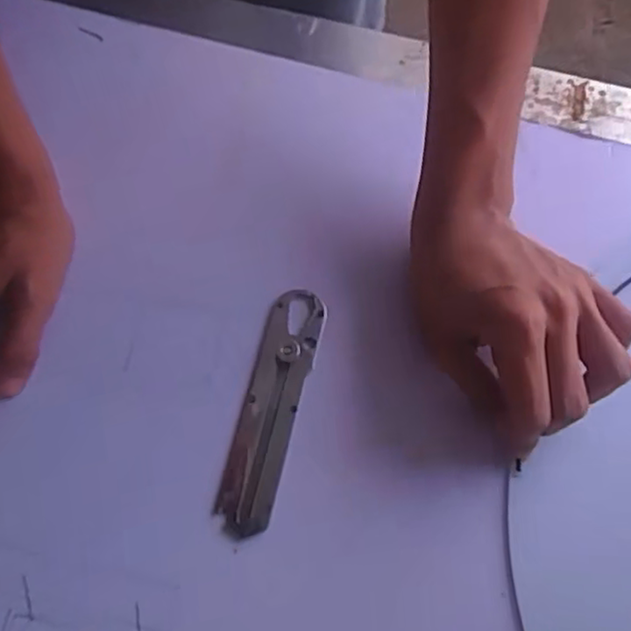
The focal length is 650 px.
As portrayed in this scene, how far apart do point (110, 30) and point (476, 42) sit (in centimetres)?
23.3

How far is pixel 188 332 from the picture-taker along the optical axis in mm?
353

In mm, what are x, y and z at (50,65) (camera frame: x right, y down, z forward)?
(-164, -153, 415)

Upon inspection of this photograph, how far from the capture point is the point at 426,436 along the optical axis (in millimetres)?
338

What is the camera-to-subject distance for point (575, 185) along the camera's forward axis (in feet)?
1.574

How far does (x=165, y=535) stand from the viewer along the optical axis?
31.1cm

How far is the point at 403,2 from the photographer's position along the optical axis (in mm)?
852

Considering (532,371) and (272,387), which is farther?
(272,387)

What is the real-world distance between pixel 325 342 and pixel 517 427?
0.107 meters

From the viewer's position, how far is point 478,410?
0.334 m

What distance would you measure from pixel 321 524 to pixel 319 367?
81mm

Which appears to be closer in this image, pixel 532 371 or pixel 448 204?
pixel 532 371

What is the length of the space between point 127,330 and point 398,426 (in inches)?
6.08

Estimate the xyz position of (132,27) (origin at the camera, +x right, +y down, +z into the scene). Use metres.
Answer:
(-0.113, -0.177, 0.420)

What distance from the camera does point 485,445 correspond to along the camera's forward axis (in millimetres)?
331

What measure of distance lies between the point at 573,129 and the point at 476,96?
136 millimetres

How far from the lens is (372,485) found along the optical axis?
0.334 meters

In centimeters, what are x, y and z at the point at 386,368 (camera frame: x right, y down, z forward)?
(3.8, 2.9, 34.8)

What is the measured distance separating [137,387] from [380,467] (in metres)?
0.134

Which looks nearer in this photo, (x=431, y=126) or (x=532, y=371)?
(x=532, y=371)

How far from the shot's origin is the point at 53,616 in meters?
0.292
